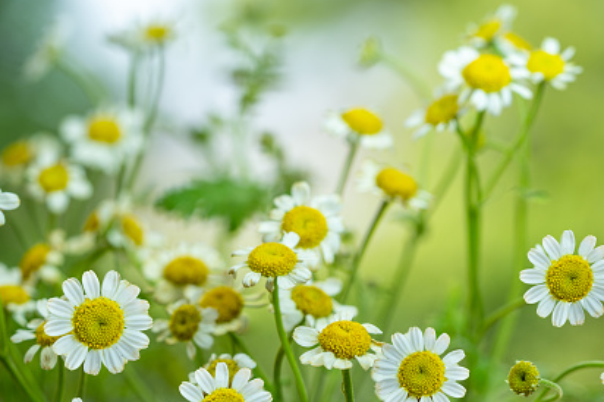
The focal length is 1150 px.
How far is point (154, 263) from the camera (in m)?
0.265
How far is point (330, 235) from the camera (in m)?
0.246
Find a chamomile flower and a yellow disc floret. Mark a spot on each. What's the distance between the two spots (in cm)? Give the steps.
Chamomile flower: at (98, 323), depth ≈ 21.2 cm
Yellow disc floret: at (345, 339), depth ≈ 21.2 cm
Gap in the image plane ≈ 4.6 cm
Depth gap = 21.2 - 21.2 = 0.0 cm
Distance = √(gap in the image plane² + depth gap²) = √(4.6² + 0.0²) = 4.6 cm
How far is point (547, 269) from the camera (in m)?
0.216
